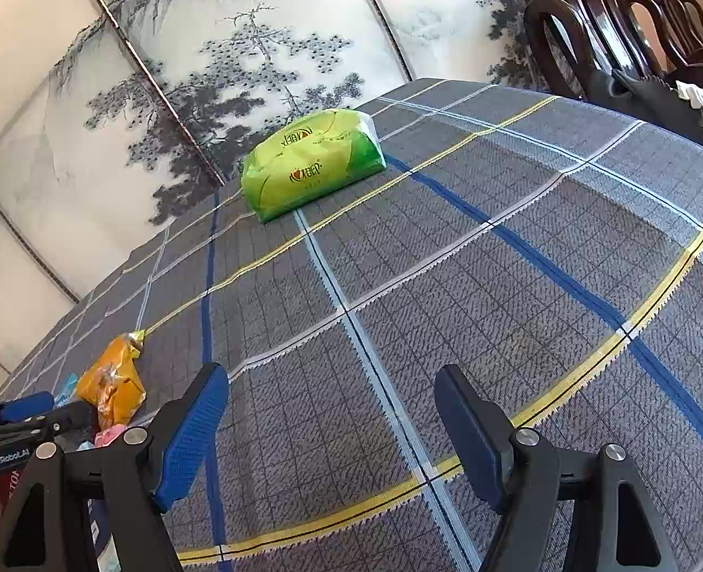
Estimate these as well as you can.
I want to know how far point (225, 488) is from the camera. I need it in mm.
142 mm

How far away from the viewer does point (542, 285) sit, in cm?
15.1 cm

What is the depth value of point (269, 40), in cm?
52.3 cm

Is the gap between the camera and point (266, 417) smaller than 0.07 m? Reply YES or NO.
NO

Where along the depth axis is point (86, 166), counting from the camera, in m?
0.504 m

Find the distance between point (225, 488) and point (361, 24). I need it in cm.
80.6 cm

